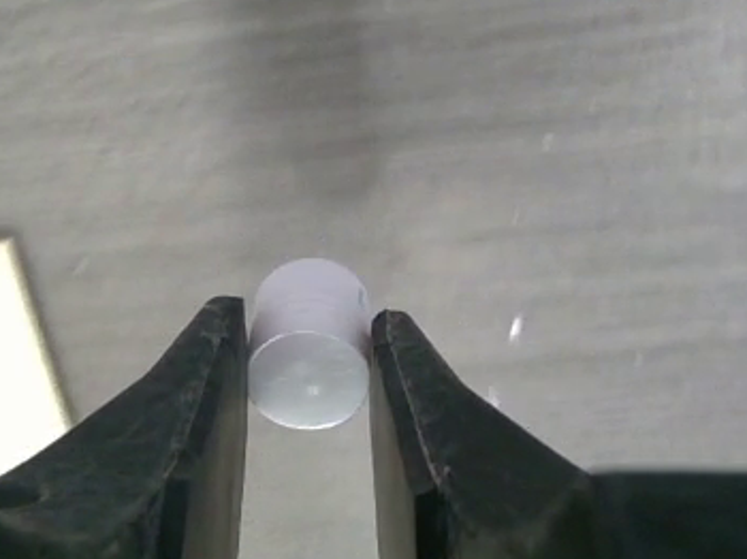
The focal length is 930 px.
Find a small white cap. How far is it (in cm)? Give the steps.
Location: (310, 312)
Endpoints: (306, 428), (312, 259)
Apparent size = √((312 - 306)² + (428 - 259)²) = 169 px
True size ≈ 2.7 cm
Distance from the camera = focal length · true size / apparent size = 930 · 2.7 / 169 = 14.9 cm
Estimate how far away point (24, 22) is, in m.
0.177
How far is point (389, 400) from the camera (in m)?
0.115
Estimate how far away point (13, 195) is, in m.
0.193
